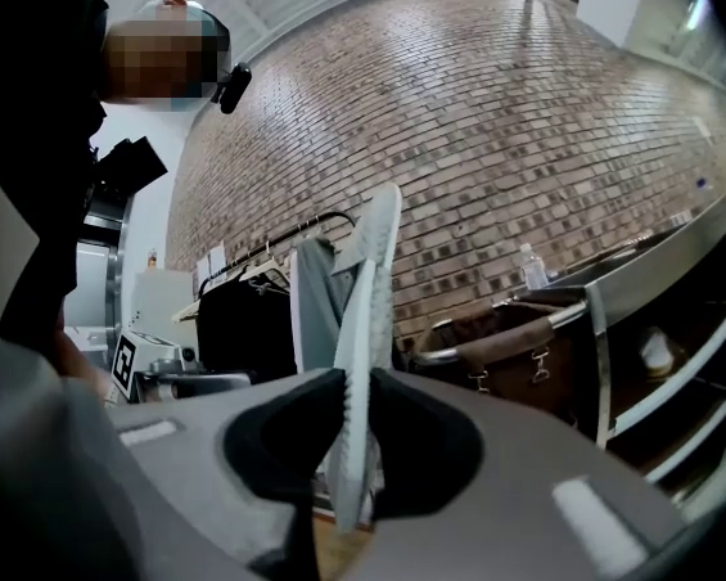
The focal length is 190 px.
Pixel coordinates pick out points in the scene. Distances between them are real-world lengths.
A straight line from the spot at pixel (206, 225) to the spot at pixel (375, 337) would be 1918 millimeters long.
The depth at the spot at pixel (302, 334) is 377 millimeters.
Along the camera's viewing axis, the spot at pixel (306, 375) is 95 millimeters out.
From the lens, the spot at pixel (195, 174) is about 1547 millimeters away.
